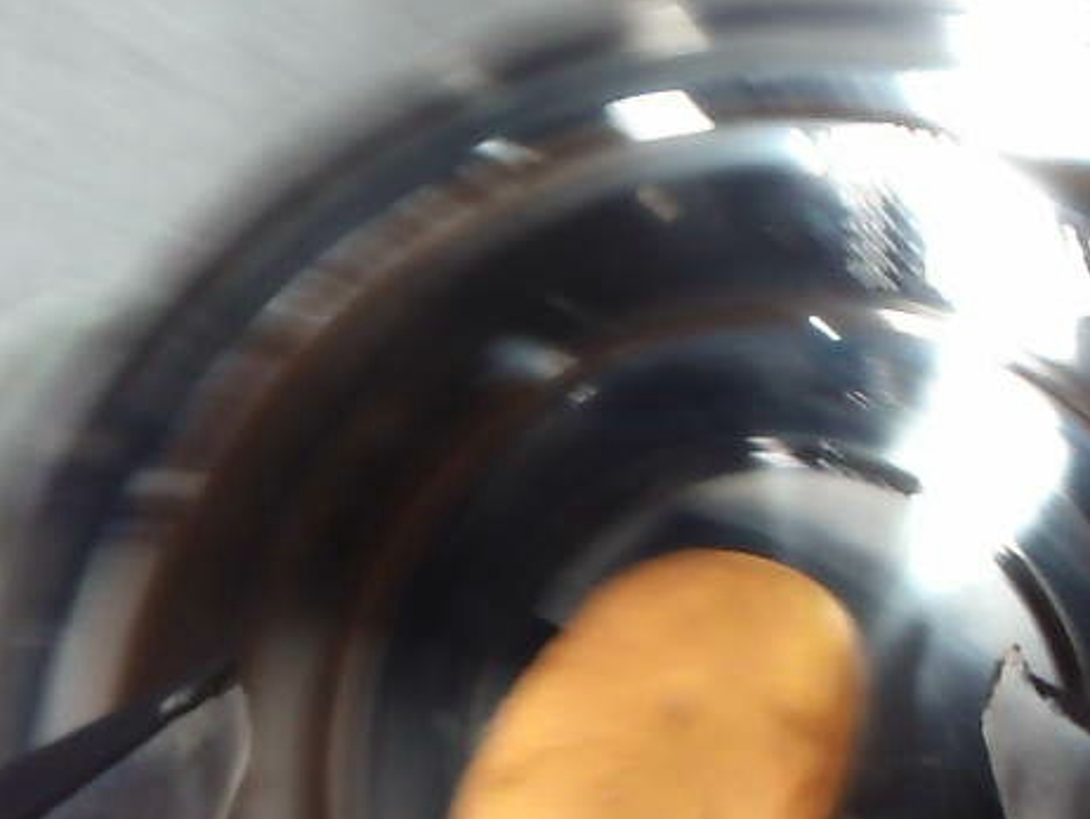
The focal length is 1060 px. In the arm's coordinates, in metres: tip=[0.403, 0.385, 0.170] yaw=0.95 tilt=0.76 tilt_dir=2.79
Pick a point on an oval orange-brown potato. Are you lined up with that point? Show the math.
Oval orange-brown potato: pixel (661, 794)
Where the gripper would land if it went straight down: (675, 730)
Gap right in the picture ≈ -0.002 m
Gap up in the picture ≈ -0.010 m
Picture right, in the arm's axes = (cos(yaw), sin(yaw)) = (cos(0.95), sin(0.95)) = (0.582, 0.813)
Picture up, in the arm's axes = (-sin(yaw), cos(yaw)) = (-0.813, 0.582)
Move = gap right × picture right + gap up × picture up = -0.002 × (0.582, 0.813) + (-0.010) × (-0.813, 0.582) = (0.007, -0.007) m
Goal = tip + move = (0.403, 0.385) + (0.007, -0.007) = (0.410, 0.378) m
Distance to move = √(0.007² + (-0.007)²) = 0.010 m
Lined up (within 0.02 m)? 0.010 < 0.02, so yes
